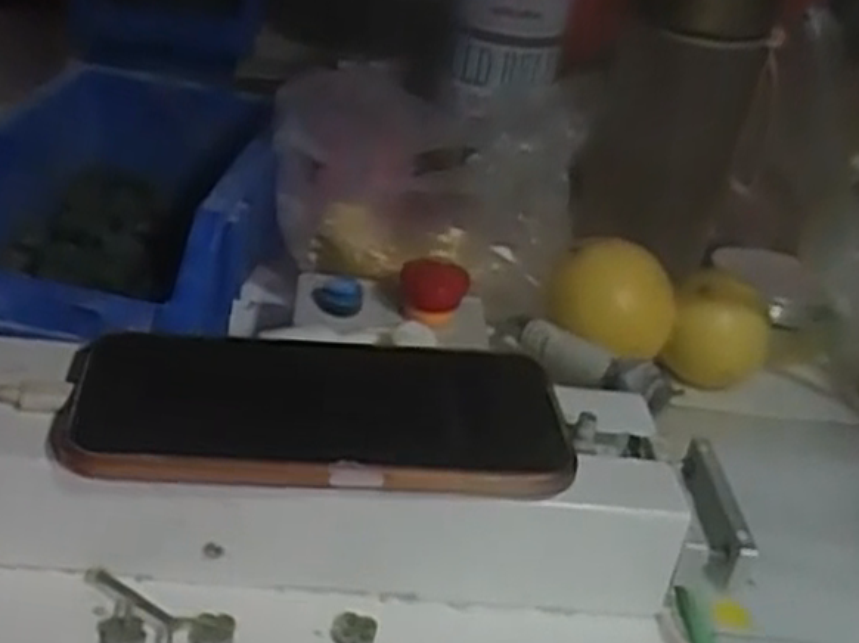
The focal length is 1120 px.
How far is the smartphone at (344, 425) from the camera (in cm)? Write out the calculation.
Opposite edges: (51, 422), (574, 446)
True size parallel to the image plane ≈ 17.6 cm
Apparent size = √((574 − 51)² + (446 − 422)²) = 524 px
Depth = focal length × true size ÷ apparent size = 1120 × 17.6 ÷ 524 = 37.6 cm
